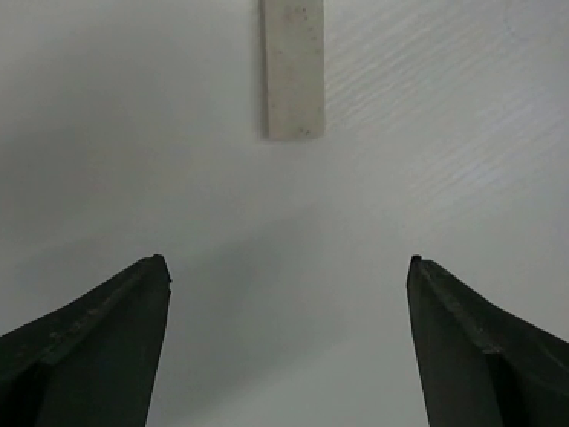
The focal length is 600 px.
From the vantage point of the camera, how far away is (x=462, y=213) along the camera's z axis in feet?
0.795

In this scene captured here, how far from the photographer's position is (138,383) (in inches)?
5.05

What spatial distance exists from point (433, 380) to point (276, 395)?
0.484 ft

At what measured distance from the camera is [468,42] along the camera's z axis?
22.1cm

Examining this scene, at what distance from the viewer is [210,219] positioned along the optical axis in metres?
0.230

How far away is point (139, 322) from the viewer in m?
0.129

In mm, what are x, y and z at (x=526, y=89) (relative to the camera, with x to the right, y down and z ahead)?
(95, -49, 229)

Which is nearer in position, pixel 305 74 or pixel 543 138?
pixel 305 74

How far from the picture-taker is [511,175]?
0.240 metres

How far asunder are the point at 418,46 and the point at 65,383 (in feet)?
0.575

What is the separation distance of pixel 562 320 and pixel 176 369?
0.559ft

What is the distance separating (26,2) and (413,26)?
13.4 cm

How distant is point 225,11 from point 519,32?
111 millimetres

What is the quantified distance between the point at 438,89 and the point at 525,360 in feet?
0.529

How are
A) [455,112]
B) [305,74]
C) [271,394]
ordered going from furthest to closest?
1. [271,394]
2. [455,112]
3. [305,74]

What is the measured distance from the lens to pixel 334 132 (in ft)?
0.740

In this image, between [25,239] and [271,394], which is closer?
[25,239]

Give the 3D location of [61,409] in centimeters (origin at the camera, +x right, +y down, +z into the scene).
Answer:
(-3.3, 2.9, 9.1)

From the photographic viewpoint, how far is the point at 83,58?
207 mm

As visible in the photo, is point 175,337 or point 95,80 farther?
point 175,337

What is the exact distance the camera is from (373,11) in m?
0.213

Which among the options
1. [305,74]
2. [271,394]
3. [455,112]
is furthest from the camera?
[271,394]

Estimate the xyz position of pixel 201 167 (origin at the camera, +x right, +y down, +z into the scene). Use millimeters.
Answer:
(-31, -17, 224)
